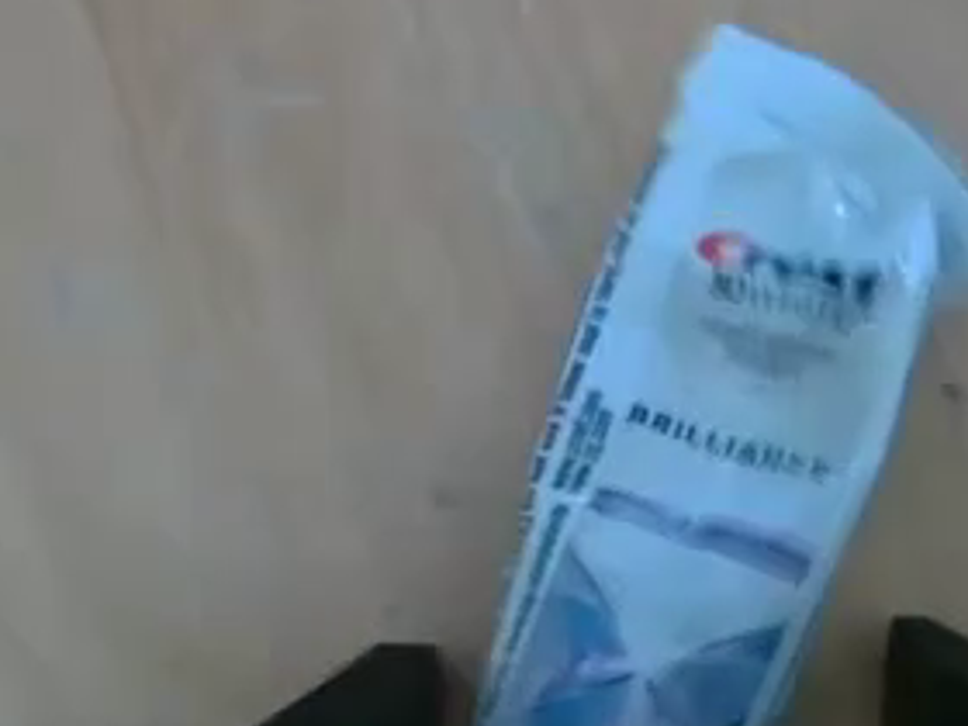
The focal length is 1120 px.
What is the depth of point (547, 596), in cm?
8.8
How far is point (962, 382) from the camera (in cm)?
10.6
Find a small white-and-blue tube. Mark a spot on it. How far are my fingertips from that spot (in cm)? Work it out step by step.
Where the fingertips would meet: pixel (659, 660), depth: about 11.0 cm
Small white-and-blue tube: pixel (706, 485), depth: about 8.8 cm
Ahead = object depth - fingertip depth = 8.8 - 11.0 = -2.2 cm
Right of the fingertips: about 0.2 cm
Down from the fingertips: about -1.7 cm
Straight-line distance = sqrt(ahead^2 + right^2 + down^2) = sqrt((-2.2)^2 + 0.2^2 + (-1.7)^2) = 2.8 cm
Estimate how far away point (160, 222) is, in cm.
11.0
